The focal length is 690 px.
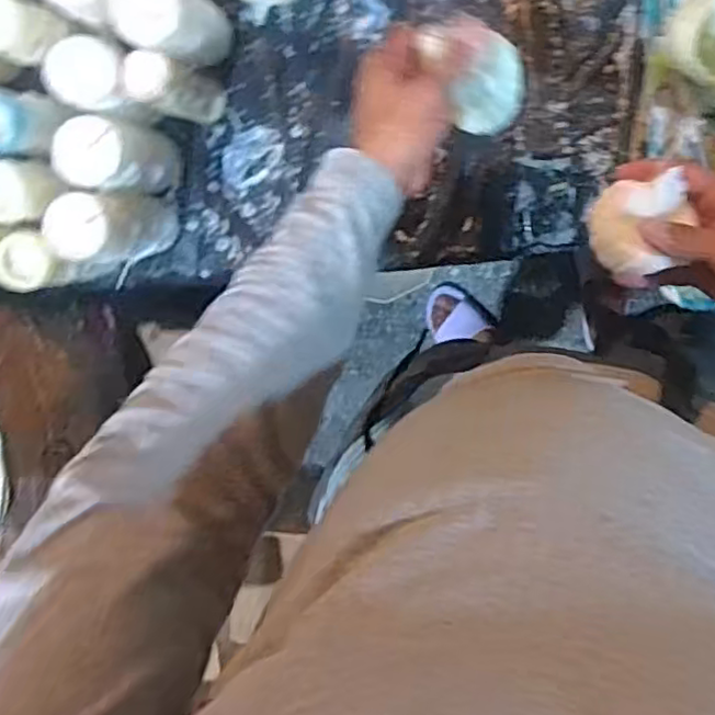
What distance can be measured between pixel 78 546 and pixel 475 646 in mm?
183

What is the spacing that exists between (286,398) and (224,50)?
40.0 cm

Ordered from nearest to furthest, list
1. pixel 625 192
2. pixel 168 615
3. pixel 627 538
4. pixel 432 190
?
pixel 627 538 < pixel 168 615 < pixel 625 192 < pixel 432 190

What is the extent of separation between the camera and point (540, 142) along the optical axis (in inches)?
24.19

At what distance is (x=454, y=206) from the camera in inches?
25.64

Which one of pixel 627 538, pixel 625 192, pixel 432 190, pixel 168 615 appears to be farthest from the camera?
pixel 432 190

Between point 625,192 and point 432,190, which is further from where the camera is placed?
point 432,190

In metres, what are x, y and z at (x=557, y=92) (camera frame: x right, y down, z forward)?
(0.188, -0.252, 0.599)

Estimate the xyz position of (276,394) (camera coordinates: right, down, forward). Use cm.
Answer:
(-4.1, 1.6, 42.2)

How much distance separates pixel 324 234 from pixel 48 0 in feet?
1.26

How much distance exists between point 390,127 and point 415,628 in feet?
1.02

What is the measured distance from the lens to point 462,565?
0.28 meters

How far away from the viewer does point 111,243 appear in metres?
0.66

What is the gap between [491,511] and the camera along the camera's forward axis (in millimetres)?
296

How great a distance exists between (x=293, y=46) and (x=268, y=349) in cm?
38.6

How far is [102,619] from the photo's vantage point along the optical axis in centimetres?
30.7

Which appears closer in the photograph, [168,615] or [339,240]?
[168,615]

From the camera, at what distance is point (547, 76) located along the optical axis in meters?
0.60

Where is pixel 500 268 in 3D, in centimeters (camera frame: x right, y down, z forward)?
(28.4, -17.9, 131.0)

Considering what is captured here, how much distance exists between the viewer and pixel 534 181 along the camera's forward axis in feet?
2.05

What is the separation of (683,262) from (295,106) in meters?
0.42

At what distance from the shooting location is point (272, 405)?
0.42m

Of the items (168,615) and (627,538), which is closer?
(627,538)
